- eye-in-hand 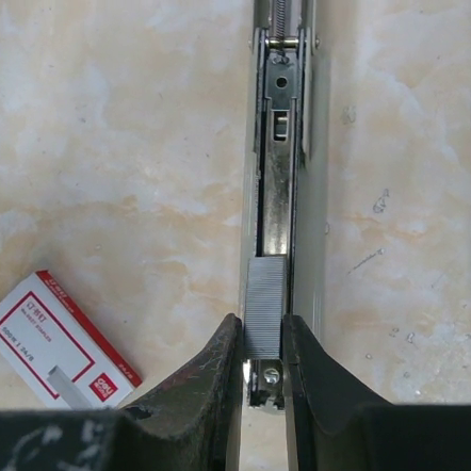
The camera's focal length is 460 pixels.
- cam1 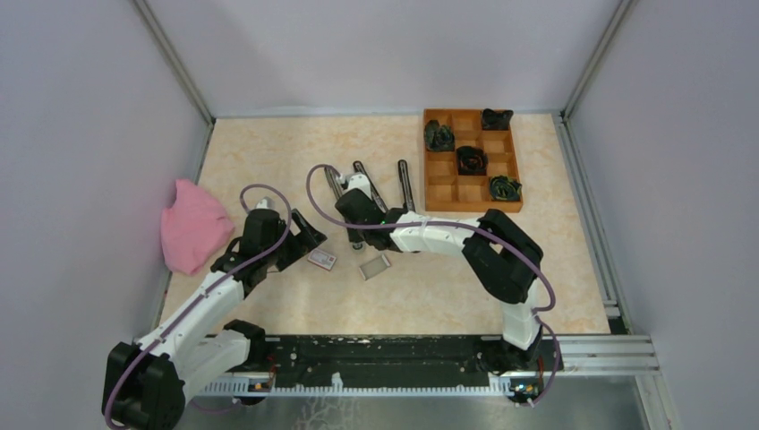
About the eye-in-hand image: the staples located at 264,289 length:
34 millimeters
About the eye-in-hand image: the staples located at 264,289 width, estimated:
13 millimeters
